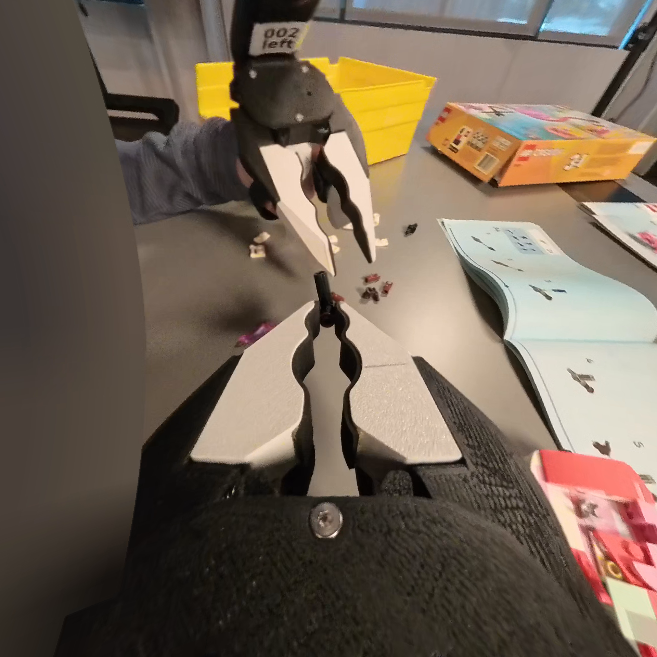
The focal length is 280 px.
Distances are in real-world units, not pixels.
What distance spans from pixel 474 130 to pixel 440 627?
1.844 feet

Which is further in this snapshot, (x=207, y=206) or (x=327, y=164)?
(x=207, y=206)

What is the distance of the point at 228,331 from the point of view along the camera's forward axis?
0.705 feet

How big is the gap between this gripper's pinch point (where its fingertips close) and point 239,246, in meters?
0.177

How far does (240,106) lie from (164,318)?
0.165 m

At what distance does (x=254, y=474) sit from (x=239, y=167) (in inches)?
10.73

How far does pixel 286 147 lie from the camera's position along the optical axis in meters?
0.209

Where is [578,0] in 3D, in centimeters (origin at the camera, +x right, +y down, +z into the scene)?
(187.4, -245.6, 206.4)

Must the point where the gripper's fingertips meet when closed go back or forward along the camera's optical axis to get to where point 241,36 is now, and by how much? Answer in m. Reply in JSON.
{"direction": "forward", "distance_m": 0.029}

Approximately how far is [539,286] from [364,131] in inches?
12.35

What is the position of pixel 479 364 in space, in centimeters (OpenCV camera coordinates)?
(11.4, 2.7, 20.8)

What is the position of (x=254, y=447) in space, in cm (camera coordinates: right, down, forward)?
(-1.8, 2.9, 6.7)

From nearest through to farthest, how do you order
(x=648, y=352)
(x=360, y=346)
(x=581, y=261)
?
1. (x=360, y=346)
2. (x=648, y=352)
3. (x=581, y=261)

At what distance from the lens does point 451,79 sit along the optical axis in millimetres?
2322

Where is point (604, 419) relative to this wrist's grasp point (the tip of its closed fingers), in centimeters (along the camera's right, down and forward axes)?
(18.1, 7.3, 2.7)

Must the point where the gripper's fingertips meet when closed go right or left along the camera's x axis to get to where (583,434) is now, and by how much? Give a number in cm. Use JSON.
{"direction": "right", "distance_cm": 16.2}

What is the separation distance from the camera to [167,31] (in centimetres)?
193.0

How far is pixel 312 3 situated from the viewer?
0.528 ft

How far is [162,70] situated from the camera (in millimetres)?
2151

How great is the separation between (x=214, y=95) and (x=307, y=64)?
0.291 m

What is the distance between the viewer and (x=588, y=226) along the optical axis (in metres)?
0.356

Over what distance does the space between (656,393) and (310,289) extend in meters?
0.267

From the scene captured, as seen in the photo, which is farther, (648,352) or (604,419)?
(648,352)

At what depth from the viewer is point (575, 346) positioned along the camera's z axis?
0.710 feet

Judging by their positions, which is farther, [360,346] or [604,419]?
[604,419]

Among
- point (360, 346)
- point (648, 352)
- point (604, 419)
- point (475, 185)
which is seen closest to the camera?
point (360, 346)

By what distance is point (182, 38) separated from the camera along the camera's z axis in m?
1.967
